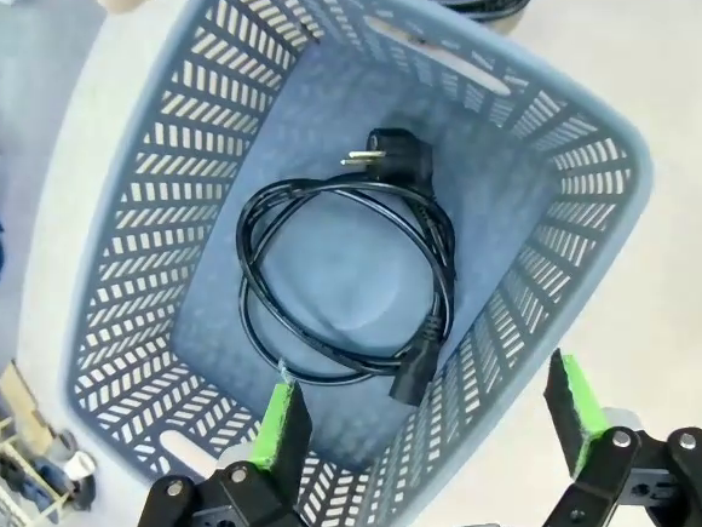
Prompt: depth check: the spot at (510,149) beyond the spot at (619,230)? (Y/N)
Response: Y

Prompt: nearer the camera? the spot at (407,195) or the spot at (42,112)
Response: The spot at (407,195)

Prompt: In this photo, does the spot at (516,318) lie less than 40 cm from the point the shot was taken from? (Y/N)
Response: Y

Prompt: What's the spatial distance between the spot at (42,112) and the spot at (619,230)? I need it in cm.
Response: ~209.2 cm

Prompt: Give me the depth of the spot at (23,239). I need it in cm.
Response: ~164.7 cm

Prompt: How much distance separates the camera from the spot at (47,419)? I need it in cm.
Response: ~182.2 cm

